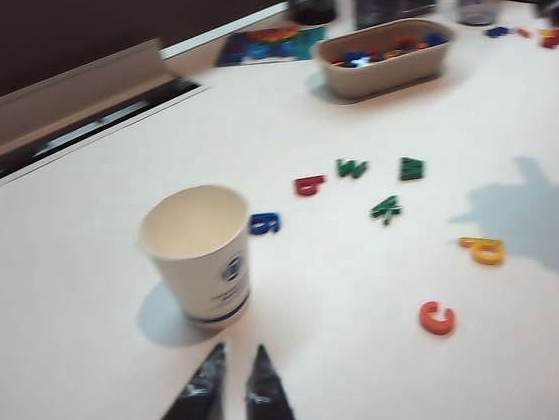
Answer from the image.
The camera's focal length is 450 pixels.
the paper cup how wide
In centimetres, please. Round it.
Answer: Around 6 centimeters across.
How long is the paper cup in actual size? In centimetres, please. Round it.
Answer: About 9 centimeters.
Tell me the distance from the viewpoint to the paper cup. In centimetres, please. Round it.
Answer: About 34 centimeters.
